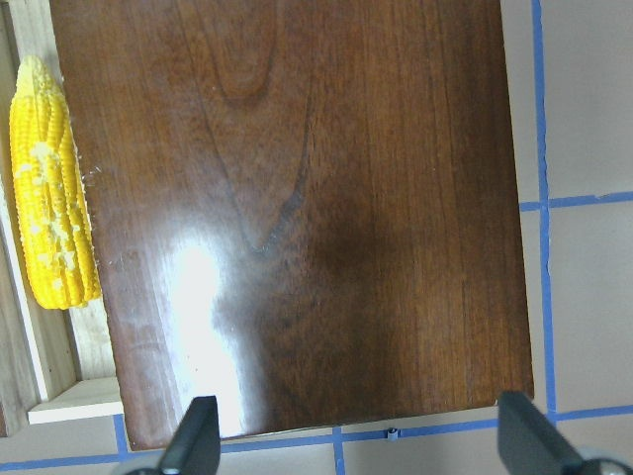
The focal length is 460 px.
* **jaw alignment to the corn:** 20.2 cm left; 8.0 cm up.
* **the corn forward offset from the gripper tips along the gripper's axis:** 16.5 cm.
